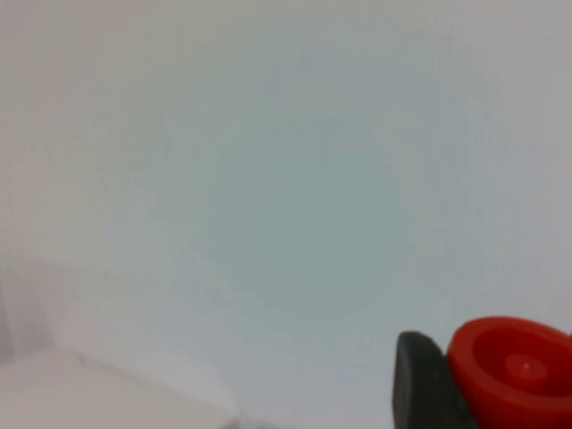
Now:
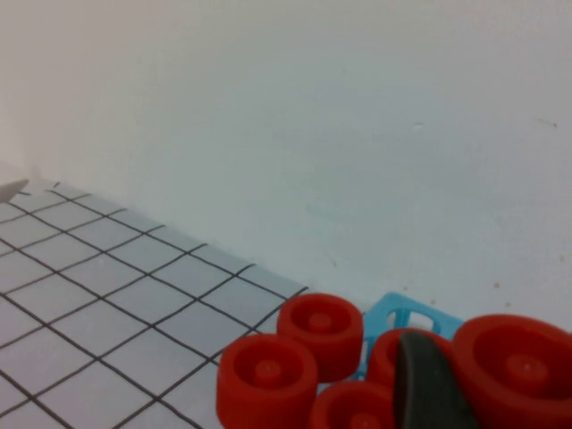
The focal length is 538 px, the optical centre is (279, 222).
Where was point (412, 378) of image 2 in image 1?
on the gripper
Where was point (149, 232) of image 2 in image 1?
out of view
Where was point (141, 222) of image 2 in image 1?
out of view
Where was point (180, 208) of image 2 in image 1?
out of view
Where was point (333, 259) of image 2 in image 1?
out of view
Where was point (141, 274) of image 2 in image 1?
out of view
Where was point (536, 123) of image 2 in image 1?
out of view
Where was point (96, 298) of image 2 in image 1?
out of view
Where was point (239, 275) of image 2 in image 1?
out of view
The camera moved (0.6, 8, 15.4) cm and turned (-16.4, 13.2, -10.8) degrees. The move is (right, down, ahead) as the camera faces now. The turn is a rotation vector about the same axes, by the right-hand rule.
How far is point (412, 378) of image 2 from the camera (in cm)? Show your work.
Match in image 1: it moves with the camera, so can't triangulate
Estimated depth: about 9.1 cm
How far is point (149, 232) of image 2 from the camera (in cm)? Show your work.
Match in image 1: out of view, so can't triangulate
Estimated depth: about 39.9 cm
